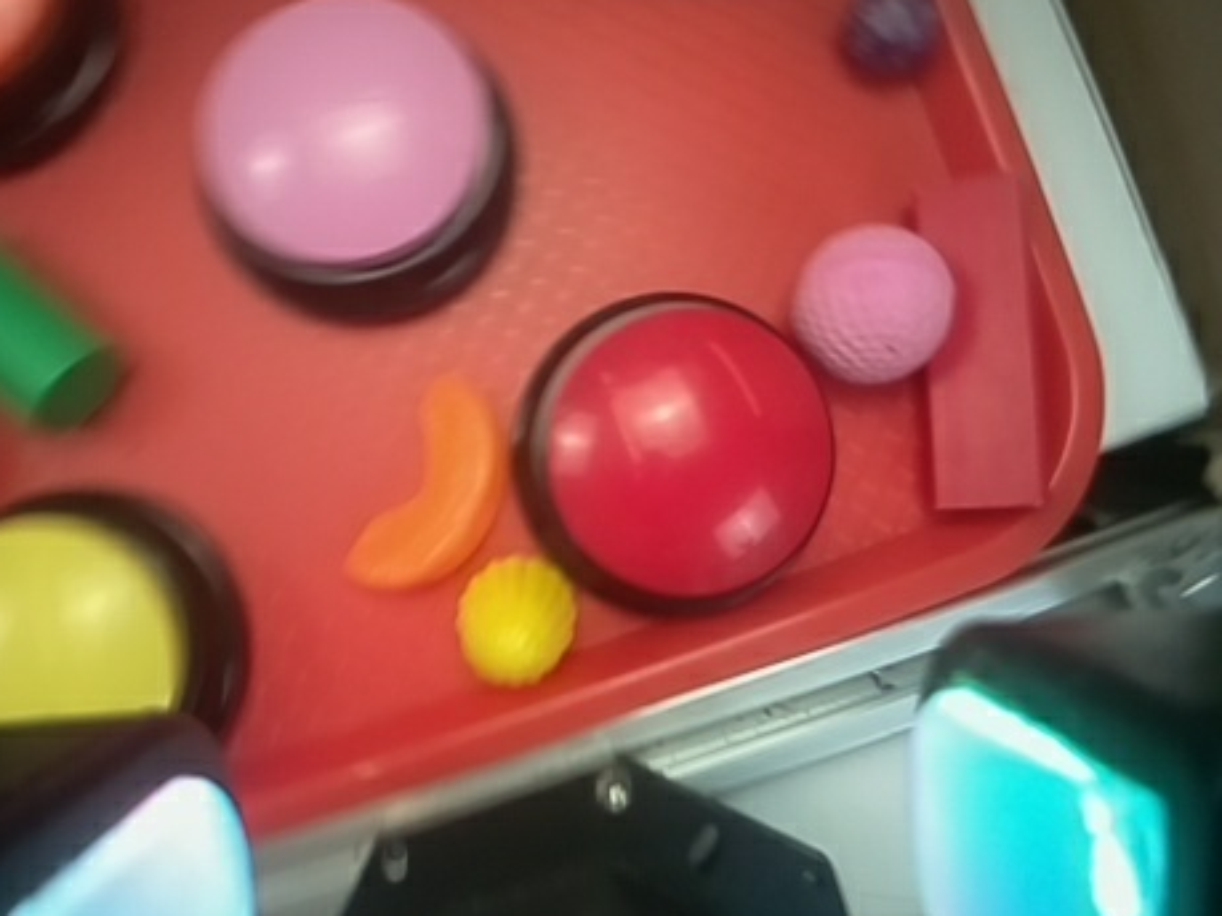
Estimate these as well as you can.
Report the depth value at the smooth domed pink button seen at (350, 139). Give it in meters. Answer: 0.216m
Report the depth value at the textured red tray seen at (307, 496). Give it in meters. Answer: 0.244m
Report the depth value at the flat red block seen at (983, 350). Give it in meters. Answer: 0.235m
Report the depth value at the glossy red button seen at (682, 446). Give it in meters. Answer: 0.213m
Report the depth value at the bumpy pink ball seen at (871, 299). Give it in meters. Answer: 0.218m
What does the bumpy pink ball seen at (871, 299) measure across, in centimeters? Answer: 4.1cm
